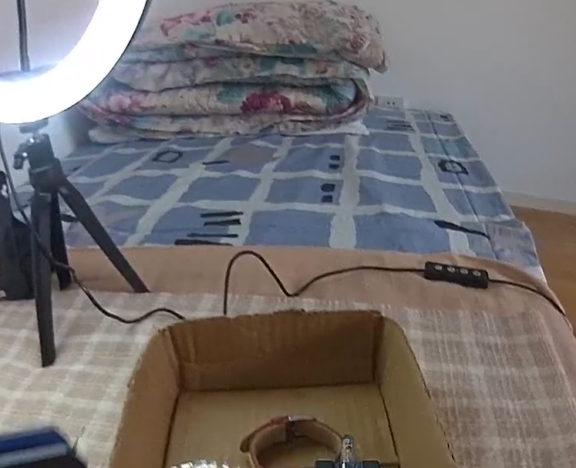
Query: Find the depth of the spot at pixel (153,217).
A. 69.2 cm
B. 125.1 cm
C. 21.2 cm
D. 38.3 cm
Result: A
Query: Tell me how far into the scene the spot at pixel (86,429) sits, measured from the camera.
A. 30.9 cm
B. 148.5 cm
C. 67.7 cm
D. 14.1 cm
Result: A
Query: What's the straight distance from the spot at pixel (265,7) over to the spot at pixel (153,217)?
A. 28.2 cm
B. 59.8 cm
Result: B
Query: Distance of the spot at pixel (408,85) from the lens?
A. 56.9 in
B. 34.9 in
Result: A
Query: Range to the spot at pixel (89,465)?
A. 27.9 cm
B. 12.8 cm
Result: A
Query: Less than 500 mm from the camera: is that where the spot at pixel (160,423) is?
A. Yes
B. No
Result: A
